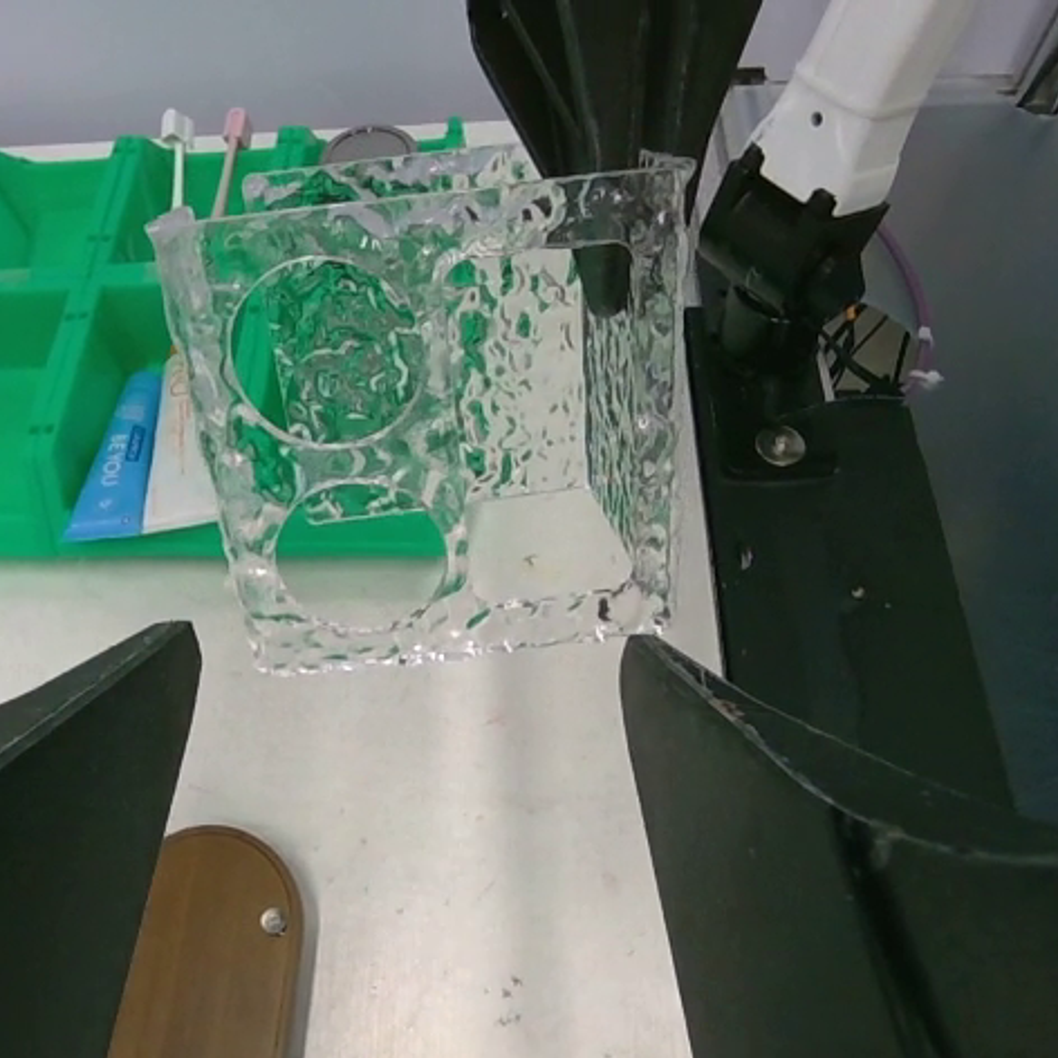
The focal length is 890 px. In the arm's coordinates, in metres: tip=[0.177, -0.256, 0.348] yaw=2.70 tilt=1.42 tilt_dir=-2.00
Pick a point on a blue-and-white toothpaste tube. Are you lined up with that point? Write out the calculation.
Blue-and-white toothpaste tube: pixel (113, 494)
Going straight down, the gripper lands at: (487, 922)
Offset right in the picture ≈ -0.213 m
Offset up in the picture ≈ 0.226 m
Picture right, in the arm's axes = (cos(yaw), sin(yaw)) = (cos(2.70), sin(2.70)) = (-0.904, 0.427)
Picture up, in the arm's axes = (-sin(yaw), cos(yaw)) = (-0.427, -0.904)
Move = offset right × picture right + offset up × picture up = -0.213 × (-0.904, 0.427) + 0.226 × (-0.427, -0.904) = (0.096, -0.295) m
New position = tip + move = (0.177, -0.256) + (0.096, -0.295) = (0.273, -0.551) m
Length of the move = √(0.096² + (-0.295)²) = 0.310 m
Lined up (within 0.02 m)? 0.310 ≥ 0.02, so no
